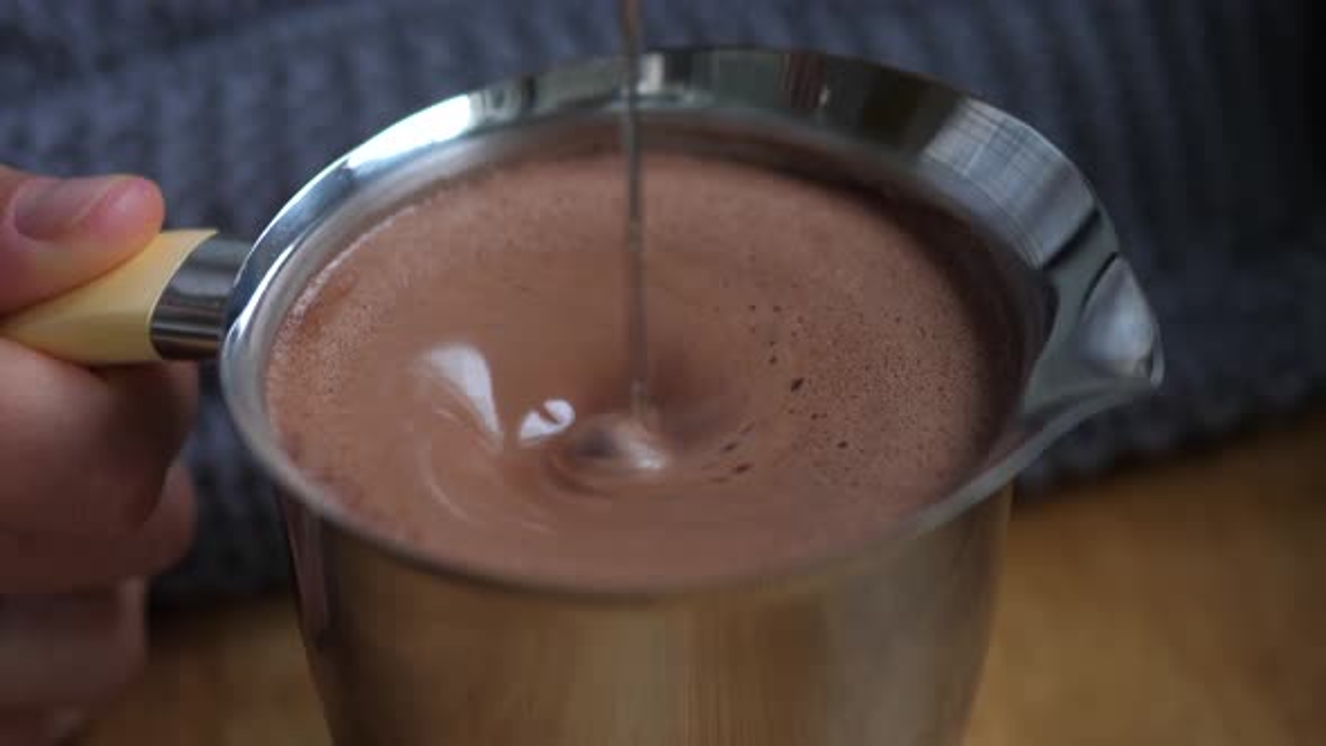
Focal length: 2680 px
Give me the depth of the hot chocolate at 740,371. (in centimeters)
Around 30.2 centimeters
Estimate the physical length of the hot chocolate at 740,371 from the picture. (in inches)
Around 3.3 inches
